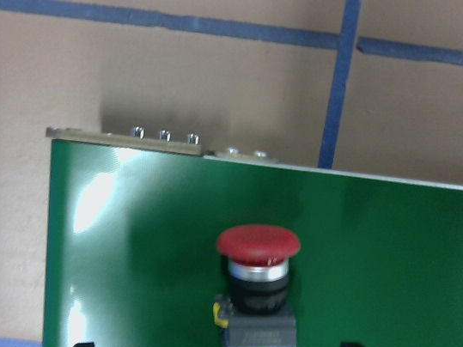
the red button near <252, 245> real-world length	1.7 inches
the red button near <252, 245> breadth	0.8 inches
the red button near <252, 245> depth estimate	8.0 inches
